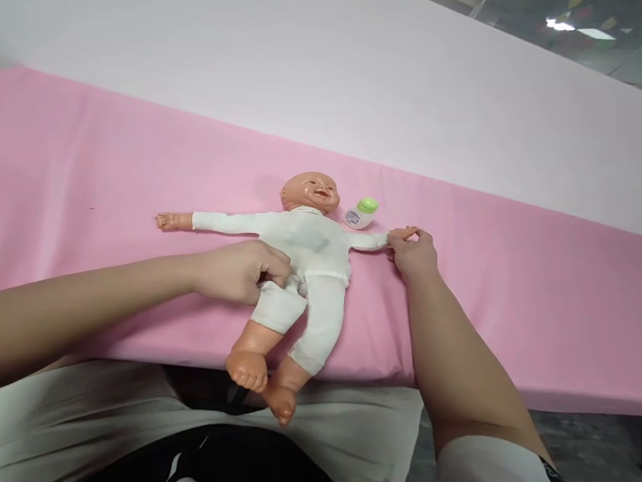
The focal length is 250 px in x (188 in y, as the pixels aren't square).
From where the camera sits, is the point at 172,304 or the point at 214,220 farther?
the point at 214,220

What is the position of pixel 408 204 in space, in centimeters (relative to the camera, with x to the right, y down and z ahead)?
(25.8, -14.4, 74.3)

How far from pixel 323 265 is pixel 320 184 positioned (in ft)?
0.676

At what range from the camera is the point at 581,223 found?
47.36 inches

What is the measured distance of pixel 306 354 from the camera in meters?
0.311

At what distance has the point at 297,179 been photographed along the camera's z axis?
0.489 m

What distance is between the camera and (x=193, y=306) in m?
0.356

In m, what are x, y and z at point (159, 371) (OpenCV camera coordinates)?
(-0.296, 0.309, 0.486)

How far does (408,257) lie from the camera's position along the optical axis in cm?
45.5

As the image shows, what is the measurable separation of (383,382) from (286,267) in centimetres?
27.0

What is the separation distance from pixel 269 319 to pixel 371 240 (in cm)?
29.8

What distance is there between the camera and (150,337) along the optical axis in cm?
32.6

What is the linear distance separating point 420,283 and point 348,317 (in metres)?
0.137

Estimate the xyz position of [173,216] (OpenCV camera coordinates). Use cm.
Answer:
(-24.7, -5.4, 41.4)

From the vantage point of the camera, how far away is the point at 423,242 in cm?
49.2

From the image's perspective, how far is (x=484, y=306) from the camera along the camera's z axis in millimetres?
552

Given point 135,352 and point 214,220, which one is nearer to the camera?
point 135,352

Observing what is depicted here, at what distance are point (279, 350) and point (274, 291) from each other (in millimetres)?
127

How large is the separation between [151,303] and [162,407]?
13.42 inches

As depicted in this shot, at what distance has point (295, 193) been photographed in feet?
1.549
